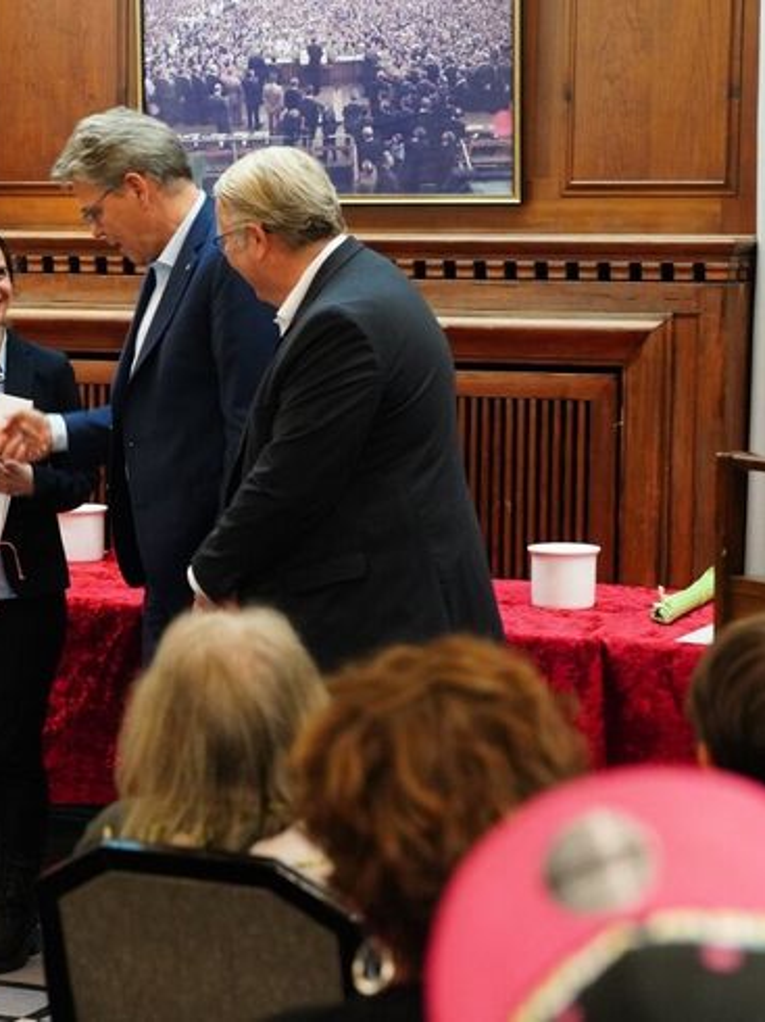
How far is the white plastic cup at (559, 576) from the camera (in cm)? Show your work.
Edges: (529, 573), (598, 573)
Physical size: about 13.0 cm
Size in the image = 598 - 529 = 69 px
Focal length: about 2410 px
Depth = focal length * physical size / size in the image = 2410 * 13.0 / 69 = 454.1 cm
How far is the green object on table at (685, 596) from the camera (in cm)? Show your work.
Edges: (650, 613), (716, 584)
Physical size: about 13.1 cm
Size in the image = sqrt((716 - 650)^2 + (613 - 584)^2) = 72 px
Depth = focal length * physical size / size in the image = 2410 * 13.1 / 72 = 438.5 cm
